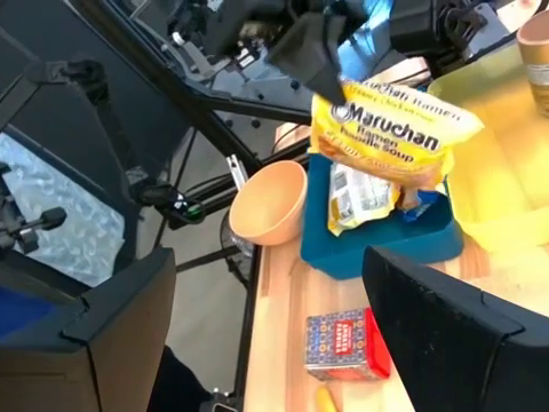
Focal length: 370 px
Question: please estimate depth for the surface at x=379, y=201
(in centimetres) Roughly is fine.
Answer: 50 cm

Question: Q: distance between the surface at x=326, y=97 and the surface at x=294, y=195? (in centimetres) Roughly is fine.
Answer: 29 cm

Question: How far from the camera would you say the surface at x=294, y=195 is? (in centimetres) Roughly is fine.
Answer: 62 cm

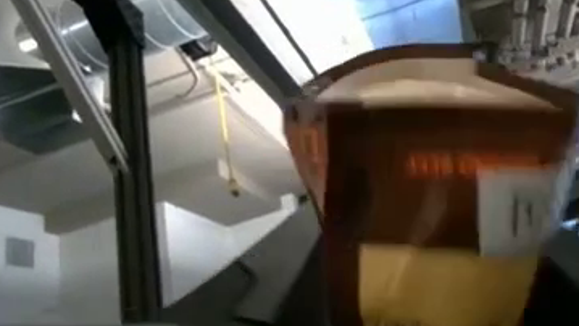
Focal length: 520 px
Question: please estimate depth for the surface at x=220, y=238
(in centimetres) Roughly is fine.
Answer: 495 cm

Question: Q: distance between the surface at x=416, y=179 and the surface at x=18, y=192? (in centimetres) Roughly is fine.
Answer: 422 cm

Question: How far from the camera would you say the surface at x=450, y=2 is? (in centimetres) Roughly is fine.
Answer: 233 cm

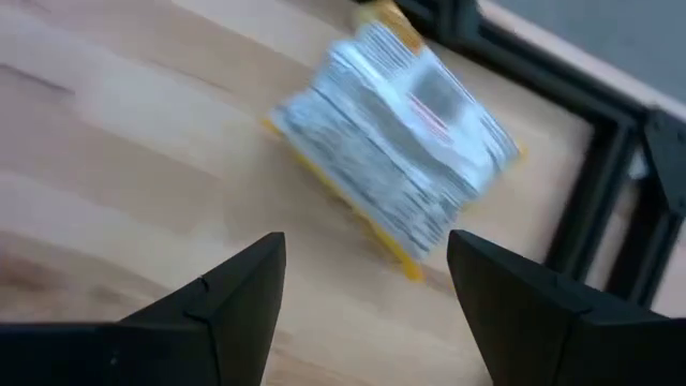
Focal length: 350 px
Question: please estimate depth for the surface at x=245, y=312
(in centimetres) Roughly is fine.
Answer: 7 cm

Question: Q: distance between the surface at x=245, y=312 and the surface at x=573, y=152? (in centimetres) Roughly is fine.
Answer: 26 cm

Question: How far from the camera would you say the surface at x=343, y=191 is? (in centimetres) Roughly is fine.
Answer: 19 cm

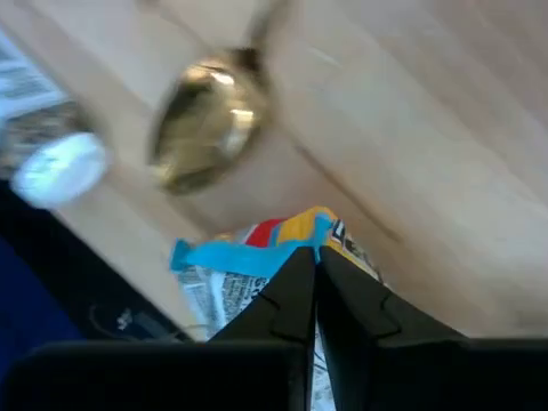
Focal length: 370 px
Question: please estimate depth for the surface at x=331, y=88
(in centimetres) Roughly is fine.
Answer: 13 cm

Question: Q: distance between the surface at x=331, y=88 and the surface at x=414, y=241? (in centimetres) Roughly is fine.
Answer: 7 cm

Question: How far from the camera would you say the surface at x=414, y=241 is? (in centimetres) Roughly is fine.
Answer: 15 cm

